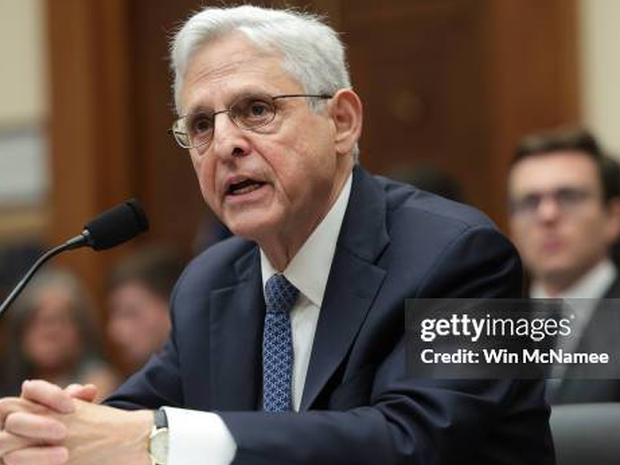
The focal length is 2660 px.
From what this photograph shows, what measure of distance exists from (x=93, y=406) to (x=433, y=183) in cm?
370

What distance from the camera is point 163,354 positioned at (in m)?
4.38

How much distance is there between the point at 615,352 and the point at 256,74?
691mm

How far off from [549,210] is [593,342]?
9.34ft

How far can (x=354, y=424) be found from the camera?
10.9 feet

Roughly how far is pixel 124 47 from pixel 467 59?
1661 millimetres

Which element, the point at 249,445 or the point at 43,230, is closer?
the point at 249,445

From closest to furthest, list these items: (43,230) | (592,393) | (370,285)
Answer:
1. (370,285)
2. (592,393)
3. (43,230)

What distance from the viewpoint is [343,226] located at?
410 cm

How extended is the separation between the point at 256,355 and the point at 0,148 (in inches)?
285

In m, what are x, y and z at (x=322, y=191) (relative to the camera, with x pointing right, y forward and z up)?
(0.02, 4.15, 0.06)

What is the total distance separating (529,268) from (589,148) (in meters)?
0.46

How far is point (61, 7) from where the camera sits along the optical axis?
35.8ft

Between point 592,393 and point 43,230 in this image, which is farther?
point 43,230

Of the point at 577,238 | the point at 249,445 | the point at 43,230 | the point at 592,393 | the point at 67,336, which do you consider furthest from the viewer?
the point at 43,230

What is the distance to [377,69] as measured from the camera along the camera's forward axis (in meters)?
9.53

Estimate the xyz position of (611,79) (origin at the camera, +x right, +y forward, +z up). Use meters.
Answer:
(1.03, 9.11, 0.52)

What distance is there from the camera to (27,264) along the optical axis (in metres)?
11.1

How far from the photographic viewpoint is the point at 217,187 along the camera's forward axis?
4.04 meters

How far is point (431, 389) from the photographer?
3.47 m

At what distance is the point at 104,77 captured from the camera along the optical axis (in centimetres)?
1082

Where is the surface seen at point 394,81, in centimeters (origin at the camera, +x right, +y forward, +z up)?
(31, 968, 55)
